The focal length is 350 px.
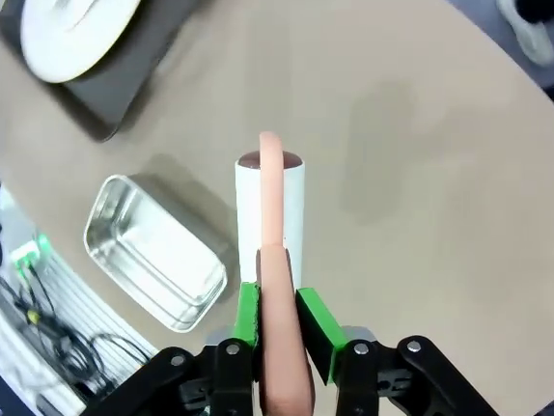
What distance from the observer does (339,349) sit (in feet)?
0.356

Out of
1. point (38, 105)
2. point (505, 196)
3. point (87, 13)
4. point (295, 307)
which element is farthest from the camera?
point (38, 105)

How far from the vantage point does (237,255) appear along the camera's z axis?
1.336ft

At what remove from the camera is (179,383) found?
92 mm

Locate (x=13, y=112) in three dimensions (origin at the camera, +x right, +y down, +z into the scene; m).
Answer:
(-0.459, -0.168, 0.464)

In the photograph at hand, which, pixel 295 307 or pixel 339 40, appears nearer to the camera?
pixel 295 307

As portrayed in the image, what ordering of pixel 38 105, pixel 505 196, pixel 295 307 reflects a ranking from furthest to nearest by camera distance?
pixel 38 105
pixel 505 196
pixel 295 307

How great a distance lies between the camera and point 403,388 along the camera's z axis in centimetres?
9.9

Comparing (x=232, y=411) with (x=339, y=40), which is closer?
(x=232, y=411)

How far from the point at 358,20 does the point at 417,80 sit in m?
0.085

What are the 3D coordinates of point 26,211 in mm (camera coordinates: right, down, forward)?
(-443, 4, 503)

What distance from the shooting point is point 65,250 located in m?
0.495

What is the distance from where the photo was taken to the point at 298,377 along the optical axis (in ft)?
0.349

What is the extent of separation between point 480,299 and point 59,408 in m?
1.237

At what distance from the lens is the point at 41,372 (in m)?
0.811

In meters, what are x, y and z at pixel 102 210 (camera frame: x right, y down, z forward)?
(-0.217, 0.003, 0.397)

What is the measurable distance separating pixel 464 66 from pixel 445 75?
24mm

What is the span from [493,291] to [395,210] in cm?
15.8

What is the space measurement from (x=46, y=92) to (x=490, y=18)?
1260 millimetres

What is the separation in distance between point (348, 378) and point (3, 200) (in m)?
0.938

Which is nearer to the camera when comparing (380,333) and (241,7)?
(241,7)

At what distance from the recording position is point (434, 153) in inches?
12.79

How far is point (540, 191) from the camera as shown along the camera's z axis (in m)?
0.300
